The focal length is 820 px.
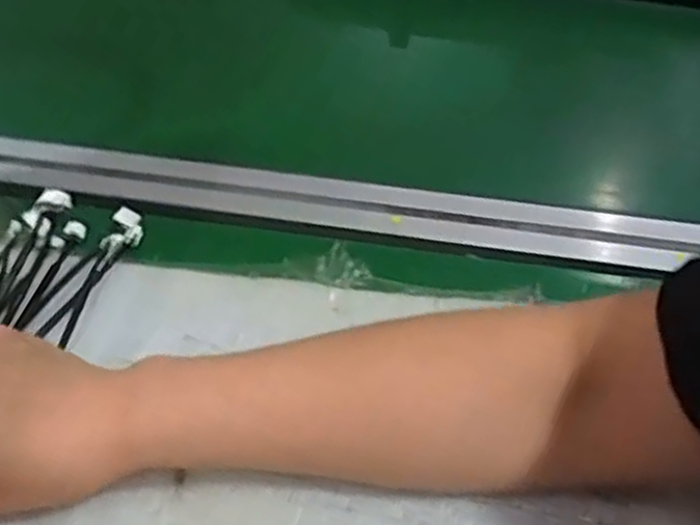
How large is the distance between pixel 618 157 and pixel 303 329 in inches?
13.81

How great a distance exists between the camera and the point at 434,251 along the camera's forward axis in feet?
1.608

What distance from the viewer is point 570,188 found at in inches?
27.44

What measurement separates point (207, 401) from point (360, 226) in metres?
0.182

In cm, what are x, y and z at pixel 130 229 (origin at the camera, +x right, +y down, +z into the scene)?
(-13.2, -2.0, 49.2)

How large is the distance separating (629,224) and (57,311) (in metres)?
0.337

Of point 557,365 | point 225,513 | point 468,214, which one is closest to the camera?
point 557,365

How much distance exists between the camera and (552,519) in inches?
14.65

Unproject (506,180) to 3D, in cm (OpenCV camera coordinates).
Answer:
(13.8, -7.4, 71.7)

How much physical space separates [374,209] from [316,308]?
89mm

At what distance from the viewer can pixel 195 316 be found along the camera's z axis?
1.510ft

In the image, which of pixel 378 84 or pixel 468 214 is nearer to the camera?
pixel 468 214

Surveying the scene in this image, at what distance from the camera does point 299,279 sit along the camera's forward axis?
0.475 m

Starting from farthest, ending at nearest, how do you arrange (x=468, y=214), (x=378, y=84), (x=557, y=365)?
(x=378, y=84), (x=468, y=214), (x=557, y=365)

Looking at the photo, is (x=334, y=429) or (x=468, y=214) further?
(x=468, y=214)

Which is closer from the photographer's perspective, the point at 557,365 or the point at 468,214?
the point at 557,365

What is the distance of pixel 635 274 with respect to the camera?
0.469 meters

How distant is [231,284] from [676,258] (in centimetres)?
25.8

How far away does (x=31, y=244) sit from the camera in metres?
0.491

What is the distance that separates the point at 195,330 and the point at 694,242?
0.292m

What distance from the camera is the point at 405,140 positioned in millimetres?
719

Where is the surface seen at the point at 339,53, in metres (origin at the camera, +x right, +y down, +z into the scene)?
(-0.009, -0.177, 0.681)

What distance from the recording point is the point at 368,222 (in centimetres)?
50.6
